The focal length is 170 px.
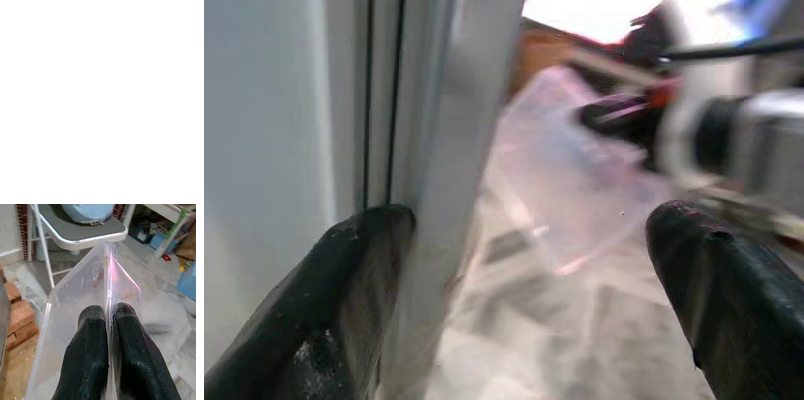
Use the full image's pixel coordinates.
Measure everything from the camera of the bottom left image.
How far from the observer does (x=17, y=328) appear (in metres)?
0.64

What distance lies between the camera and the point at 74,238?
62.3 cm

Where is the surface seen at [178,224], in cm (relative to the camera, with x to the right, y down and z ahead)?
(55.9, -53.7, 115.3)

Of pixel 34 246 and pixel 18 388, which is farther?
pixel 34 246

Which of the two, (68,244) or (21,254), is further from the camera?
(21,254)

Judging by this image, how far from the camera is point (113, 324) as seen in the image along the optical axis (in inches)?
3.19

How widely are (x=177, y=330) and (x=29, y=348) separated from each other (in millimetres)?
834

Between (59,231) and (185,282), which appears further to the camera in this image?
(185,282)

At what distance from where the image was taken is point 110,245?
12.2 centimetres

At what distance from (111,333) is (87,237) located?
63.0 centimetres

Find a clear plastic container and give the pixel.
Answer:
[84,298]

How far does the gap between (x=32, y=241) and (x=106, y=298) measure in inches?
38.63

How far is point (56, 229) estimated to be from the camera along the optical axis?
2.067 ft

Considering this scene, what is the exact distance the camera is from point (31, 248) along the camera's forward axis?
3.195 ft

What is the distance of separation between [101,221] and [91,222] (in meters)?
0.05

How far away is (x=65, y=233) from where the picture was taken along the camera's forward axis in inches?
24.83

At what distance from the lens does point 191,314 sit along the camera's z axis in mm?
1095

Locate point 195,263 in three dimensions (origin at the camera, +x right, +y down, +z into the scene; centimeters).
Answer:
(69.1, -27.7, 118.7)
